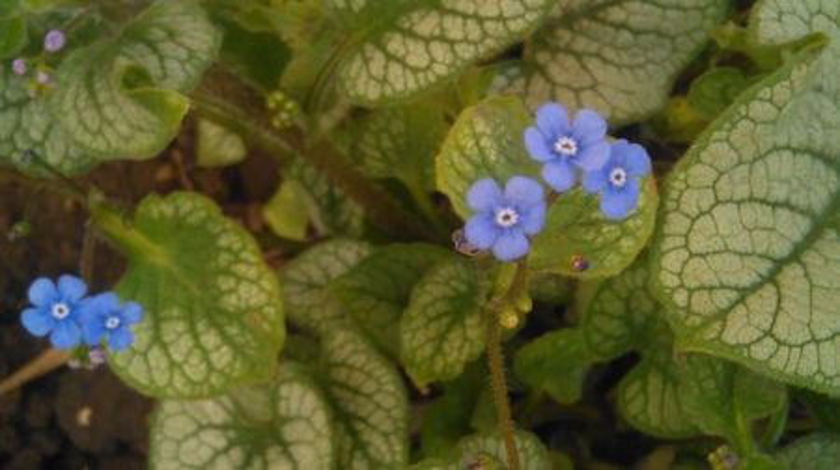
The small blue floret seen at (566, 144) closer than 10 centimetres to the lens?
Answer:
No
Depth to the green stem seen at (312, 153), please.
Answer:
Around 25.0 centimetres
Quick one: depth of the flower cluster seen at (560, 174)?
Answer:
Around 18.4 centimetres
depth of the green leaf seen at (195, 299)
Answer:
Around 22.7 centimetres
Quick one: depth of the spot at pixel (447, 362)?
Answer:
Around 23.1 centimetres
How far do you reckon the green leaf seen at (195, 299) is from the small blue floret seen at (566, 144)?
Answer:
Around 5.7 centimetres
